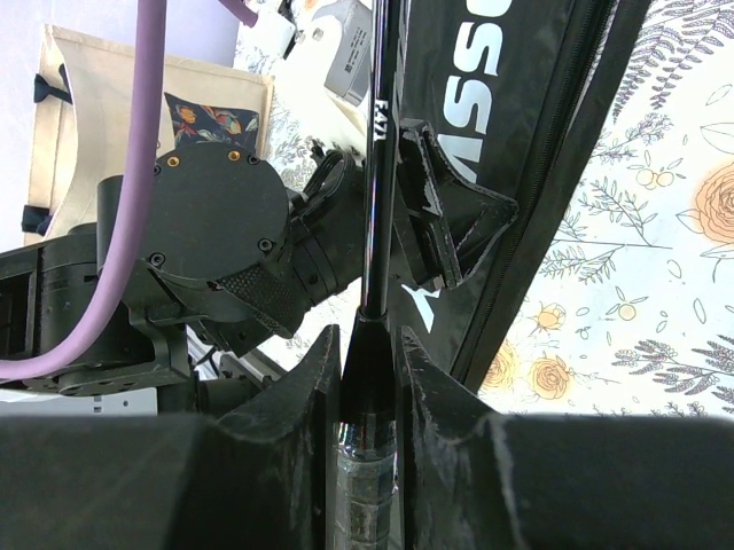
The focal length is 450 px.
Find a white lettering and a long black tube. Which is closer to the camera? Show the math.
White lettering: pixel (487, 37), depth ≈ 34.0 cm
Long black tube: pixel (388, 46), depth ≈ 10.1 cm
Comparison: 10.1 < 34.0
Answer: long black tube
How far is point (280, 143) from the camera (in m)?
0.598
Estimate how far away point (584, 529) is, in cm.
2.9
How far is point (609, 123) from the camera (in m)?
0.268
